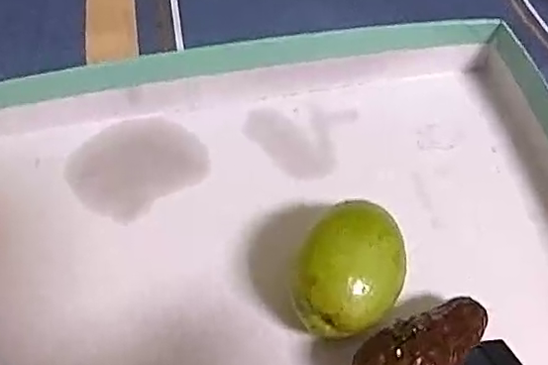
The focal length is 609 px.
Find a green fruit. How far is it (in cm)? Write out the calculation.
Pixel: (348, 268)
Endpoints: (347, 337), (355, 200)
Size in the image = √((355 - 347)² + (337 - 200)²) = 137 px
Actual size ≈ 4.5 cm
Depth = focal length × actual size / size in the image = 609 × 4.5 / 137 = 20.0 cm
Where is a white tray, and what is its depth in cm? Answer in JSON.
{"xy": [184, 67], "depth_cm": 25.4}
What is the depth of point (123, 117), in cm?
26.5
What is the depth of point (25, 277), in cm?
22.3
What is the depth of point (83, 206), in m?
0.241
